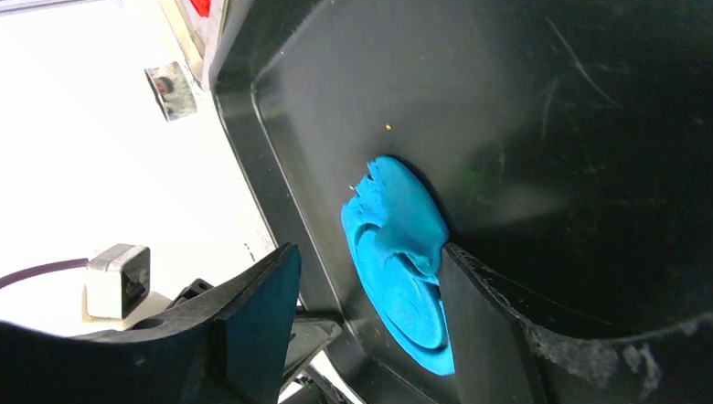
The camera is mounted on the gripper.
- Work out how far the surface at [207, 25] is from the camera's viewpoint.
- 11.5 inches.
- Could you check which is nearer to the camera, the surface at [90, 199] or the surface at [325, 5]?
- The surface at [325, 5].
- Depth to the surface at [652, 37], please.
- 2.6 inches.
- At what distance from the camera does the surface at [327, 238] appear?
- 10.6 inches.
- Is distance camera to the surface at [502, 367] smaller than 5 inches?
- Yes.
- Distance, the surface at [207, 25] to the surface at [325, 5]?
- 7.0 inches.
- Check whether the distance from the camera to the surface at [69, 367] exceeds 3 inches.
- No.
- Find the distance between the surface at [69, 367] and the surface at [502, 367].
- 2.7 inches.
